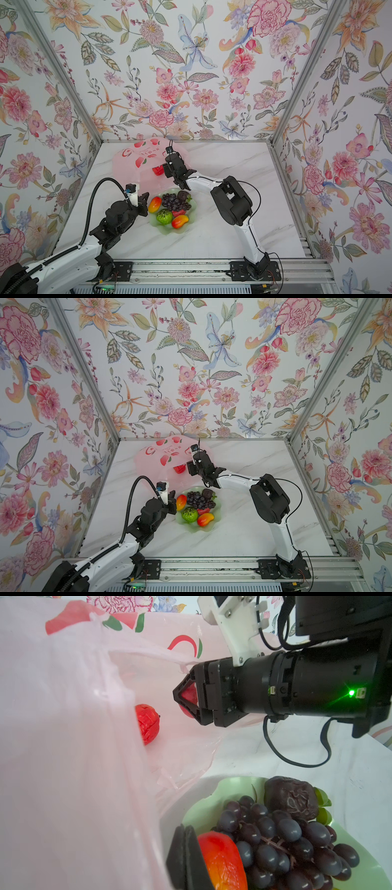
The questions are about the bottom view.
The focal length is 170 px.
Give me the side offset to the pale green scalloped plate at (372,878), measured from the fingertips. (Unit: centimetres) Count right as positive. 20
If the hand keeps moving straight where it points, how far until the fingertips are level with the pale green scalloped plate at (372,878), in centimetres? 3
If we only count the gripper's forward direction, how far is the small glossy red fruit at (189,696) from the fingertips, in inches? 7
